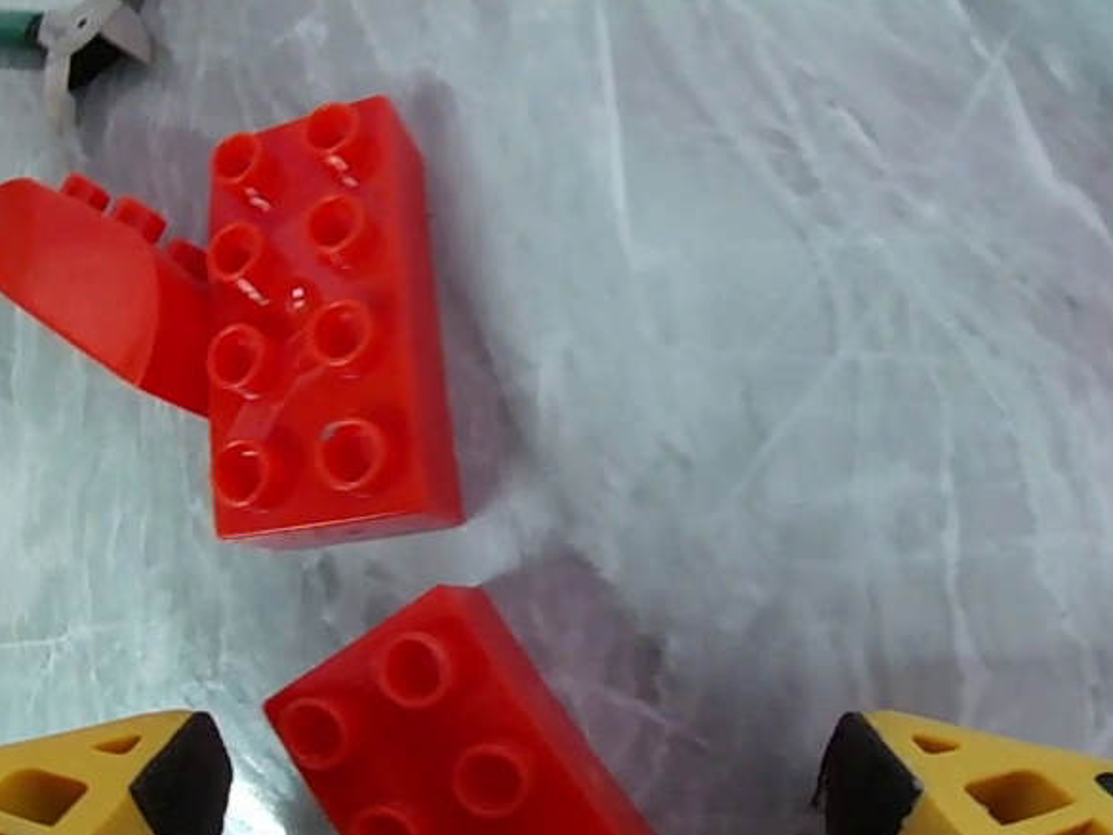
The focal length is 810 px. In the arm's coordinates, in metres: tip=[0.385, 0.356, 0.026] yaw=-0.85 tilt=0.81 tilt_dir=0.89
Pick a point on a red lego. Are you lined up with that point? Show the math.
Red lego: pixel (452, 773)
Going straight down, the gripper lands at: (538, 764)
Offset right in the image ≈ -0.008 m
Offset up in the image ≈ -0.001 m
Image right, in the arm's axes = (cos(yaw), sin(yaw)) = (cos(-0.85), sin(-0.85)) = (0.660, -0.751)
Image up, in the arm's axes = (-sin(yaw), cos(yaw)) = (0.751, 0.660)
Move = offset right × image right + offset up × image up = -0.008 × (0.660, -0.751) + (-0.001) × (0.751, 0.660) = (-0.006, 0.005) m
Goal = tip + move = (0.385, 0.356) + (-0.006, 0.005) = (0.379, 0.361) m
Distance to move = √((-0.006)² + 0.005²) = 0.008 m
Lined up (within 0.02 m)? 0.008 < 0.02, so yes
